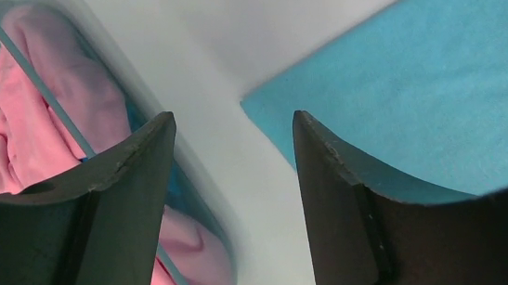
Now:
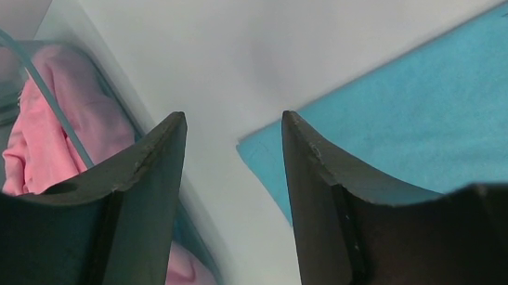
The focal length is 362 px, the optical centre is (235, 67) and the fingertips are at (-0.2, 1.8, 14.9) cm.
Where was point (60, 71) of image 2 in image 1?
[34, 33]
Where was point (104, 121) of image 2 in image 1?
[89, 85]
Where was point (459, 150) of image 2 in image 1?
[504, 85]
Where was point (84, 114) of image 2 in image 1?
[66, 79]
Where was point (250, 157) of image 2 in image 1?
[257, 112]
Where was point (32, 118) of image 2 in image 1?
[9, 89]
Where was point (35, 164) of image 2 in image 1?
[18, 139]
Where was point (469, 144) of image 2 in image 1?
out of view
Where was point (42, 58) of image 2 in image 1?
[11, 21]
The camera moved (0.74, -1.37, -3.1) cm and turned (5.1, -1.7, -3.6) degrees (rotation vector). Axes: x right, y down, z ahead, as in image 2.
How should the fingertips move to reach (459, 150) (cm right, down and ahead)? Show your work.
In image 1: (504, 85)
Lens distortion: small
Corrected for the turn = (504, 85) rotated by (-5.1, 1.7, 3.6) degrees = (521, 136)
Parallax in x = 521 - 459 = 62 px
Pixels from centre = 521 - 235 = 286 px
Depth = (focal length * move right - pixels from centre * move ahead) / parallax = (362 * 0.74 - 286 * (-3.1)) / 62 = (267.88 - (-886.6)) / 62 = 1154.48 / 62 = 18.6 cm
Right of the camera ≈ 11.6 cm
Down from the camera ≈ 4.4 cm
From the fingertips = (right, down, depth) - fingertips = (11.6, 4.4, 18.6) - (-0.2, 1.8, 14.9) = (11.8, 2.6, 3.7) cm
Would closing now pinch that exact spot? no
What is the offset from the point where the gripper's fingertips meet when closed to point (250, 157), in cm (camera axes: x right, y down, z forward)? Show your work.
In image 1: (257, 112)
Lens distortion: small
Corrected for the turn = (257, 112) rotated by (-5.1, 1.7, 3.6) degrees = (264, 147)
Parallax in x = 264 - 250 = 14 px
Pixels from centre = 264 - 235 = 29 px
Depth = (focal length * move right - pixels from centre * move ahead) / parallax = (362 * 0.74 - 29 * (-3.1)) / 14 = (267.88 - (-89.9)) / 14 = 357.78 / 14 = 25.6 cm
Right of the camera = (x - centre x) * depth / focal length = (250 - 235) * 25.6 / 362 = 1.1 cm
Down from the camera = (y - centre y) * depth / focal length = (157 - 67) * 25.6 / 362 = 6.4 cm
From the fingertips = (right, down, depth) - fingertips = (1.1, 6.4, 25.6) - (-0.2, 1.8, 14.9) = (1.3, 4.6, 10.7) cm
Would closing now pinch that exact spot? no
